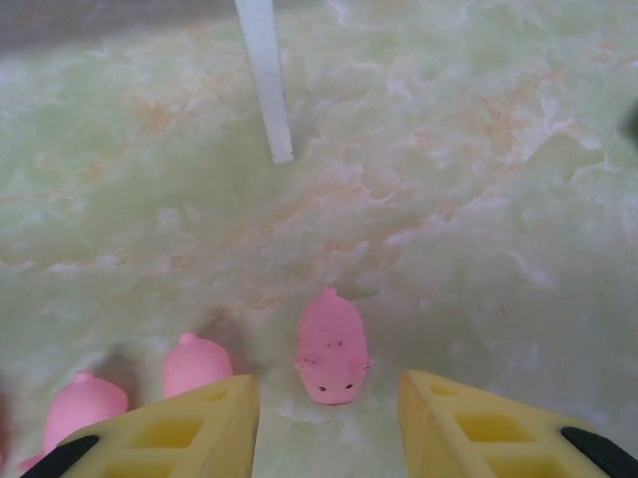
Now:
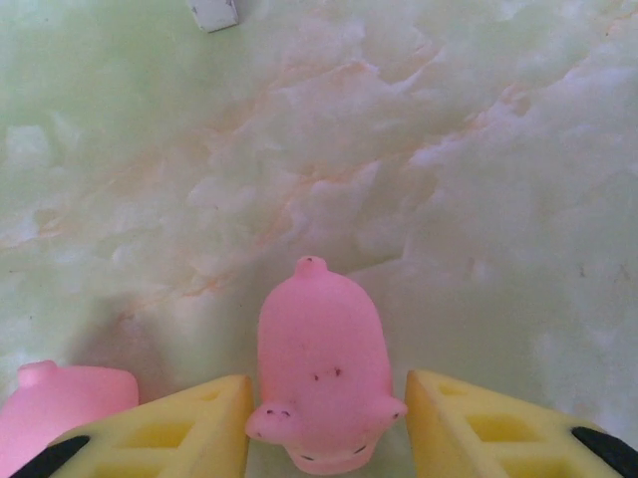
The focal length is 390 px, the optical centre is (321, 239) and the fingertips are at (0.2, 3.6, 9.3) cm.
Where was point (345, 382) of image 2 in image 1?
[344, 349]
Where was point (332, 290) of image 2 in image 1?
[339, 304]
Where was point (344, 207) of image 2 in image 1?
[348, 264]
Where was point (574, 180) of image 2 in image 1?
[476, 256]
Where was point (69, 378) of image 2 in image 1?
[201, 342]
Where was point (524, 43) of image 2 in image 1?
[451, 182]
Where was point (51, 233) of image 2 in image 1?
[179, 269]
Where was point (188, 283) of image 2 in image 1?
[258, 302]
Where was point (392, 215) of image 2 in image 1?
[374, 270]
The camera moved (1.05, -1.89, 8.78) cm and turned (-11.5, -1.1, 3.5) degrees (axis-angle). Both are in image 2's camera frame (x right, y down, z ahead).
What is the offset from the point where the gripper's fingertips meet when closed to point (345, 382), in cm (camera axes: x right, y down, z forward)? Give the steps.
Same point in image 1: (344, 349)
Lens distortion: small
Corrected for the turn = (344, 349) rotated by (11.5, 1.1, -3.5) degrees = (355, 266)
Shift in y = 266 - 382 = -116 px
Pixels from centre = 266 - 239 = 27 px
Depth = (focal length · move down - pixels from centre · move ahead) / shift = (390 · (-1.89) - 27 · 8.78) / (-116) = (-737.1 - 237.06) / (-116) = -974.16 / (-116) = 8.4 cm
Right of the camera = (x - centre x) · depth / focal length = (345 - 321) · 8.4 / 390 = 0.5 cm
Down from the camera = (y - centre y) · depth / focal length = (382 - 239) · 8.4 / 390 = 3.1 cm
Offset = (right, down, depth) - fingertips = (0.5, 3.1, 8.4) - (0.2, 3.6, 9.3) = (0.3, -0.5, -0.9) cm
Would closing now pinch that exact spot? yes
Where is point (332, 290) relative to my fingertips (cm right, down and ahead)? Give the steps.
Same point in image 1: (339, 304)
Lens distortion: small
Corrected for the turn = (339, 304) rotated by (11.5, 1.1, -3.5) degrees = (348, 224)
Shift in y = 224 - 290 = -66 px
Pixels from centre = 224 - 239 = -15 px
Depth = (focal length · move down - pixels from centre · move ahead) / shift = (390 · (-1.89) - (-15) · 8.78) / (-66) = (-737.1 - (-131.7)) / (-66) = -605.4 / (-66) = 9.2 cm
Right of the camera = (x - centre x) · depth / focal length = (332 - 321) · 9.2 / 390 = 0.3 cm
Down from the camera = (y - centre y) · depth / focal length = (290 - 239) · 9.2 / 390 = 1.2 cm
Offset = (right, down, depth) - fingertips = (0.3, 1.2, 9.2) - (0.2, 3.6, 9.3) = (0.1, -2.4, -0.1) cm
Would closing now pinch that exact spot? no
